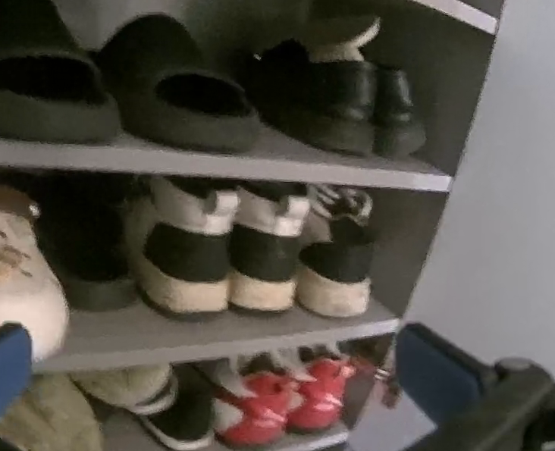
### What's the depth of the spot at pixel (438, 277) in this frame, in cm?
Estimated at 60.1 cm.

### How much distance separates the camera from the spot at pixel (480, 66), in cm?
It's roughly 54.8 cm from the lens.

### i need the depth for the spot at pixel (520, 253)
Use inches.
The depth is 20.6 in.

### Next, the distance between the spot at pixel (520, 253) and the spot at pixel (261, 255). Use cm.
Approximately 25.8 cm.

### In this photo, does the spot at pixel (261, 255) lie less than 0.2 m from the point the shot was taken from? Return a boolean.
false

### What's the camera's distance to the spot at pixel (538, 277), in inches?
Roughly 20.0 in.

